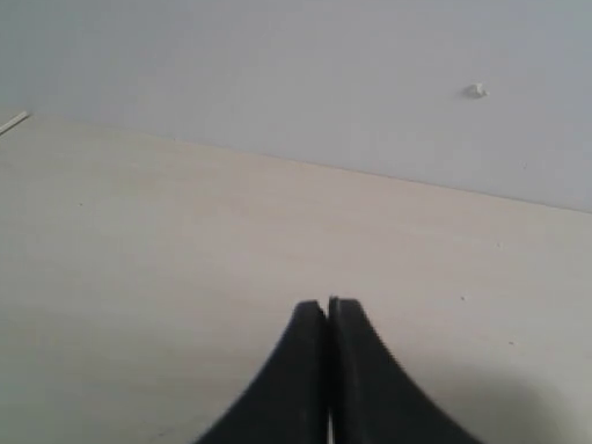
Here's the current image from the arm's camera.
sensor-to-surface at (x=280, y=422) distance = 8 cm
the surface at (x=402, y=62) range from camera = 61 cm
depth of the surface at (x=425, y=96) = 63 cm
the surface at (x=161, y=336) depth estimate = 41 cm
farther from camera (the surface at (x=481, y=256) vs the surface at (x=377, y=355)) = The surface at (x=481, y=256)
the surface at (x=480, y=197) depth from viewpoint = 68 cm
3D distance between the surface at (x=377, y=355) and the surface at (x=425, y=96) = 58 cm
